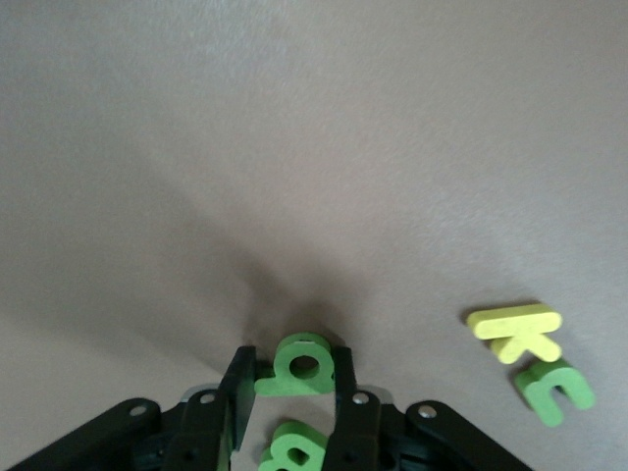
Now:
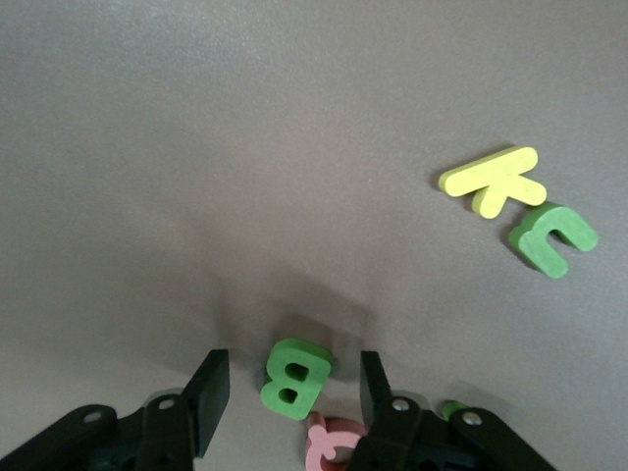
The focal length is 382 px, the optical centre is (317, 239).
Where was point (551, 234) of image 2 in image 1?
[556, 388]
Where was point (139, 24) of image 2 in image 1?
[238, 117]
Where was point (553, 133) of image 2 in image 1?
[578, 301]
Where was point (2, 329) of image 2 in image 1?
[23, 350]
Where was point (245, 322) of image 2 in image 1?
[258, 397]
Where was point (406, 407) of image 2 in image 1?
on the gripper
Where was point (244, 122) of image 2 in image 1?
[309, 225]
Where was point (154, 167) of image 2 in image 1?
[214, 242]
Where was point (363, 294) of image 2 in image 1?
hidden
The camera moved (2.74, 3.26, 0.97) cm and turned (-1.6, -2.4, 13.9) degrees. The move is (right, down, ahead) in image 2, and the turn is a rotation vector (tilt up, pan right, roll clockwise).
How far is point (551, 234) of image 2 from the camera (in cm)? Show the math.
Match in image 1: (556, 388)
Lens distortion: small
With the camera's turn undone = (556, 388) rotated by (1.6, 2.4, -13.9) degrees = (605, 315)
Shift in y = 315 - 234 = 81 px
Pixels from centre = 315 - 239 = 76 px
Depth = (focal length * move down - pixels from centre * move ahead) / shift = (382 * 3.26 - 76 * 0.97) / 81 = (1245.32 - 73.72) / 81 = 1171.6 / 81 = 14.5 cm
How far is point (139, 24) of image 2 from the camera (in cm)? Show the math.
Match in image 1: (238, 117)
Lens distortion: small
With the camera's turn undone = (238, 117) rotated by (1.6, 2.4, -13.9) degrees = (226, 127)
Shift in y = 127 - 24 = 103 px
Pixels from centre = 127 - 239 = -112 px
Depth = (focal length * move down - pixels from centre * move ahead) / shift = (382 * 3.26 - (-112) * 0.97) / 103 = (1245.32 - (-108.64)) / 103 = 1353.96 / 103 = 13.1 cm
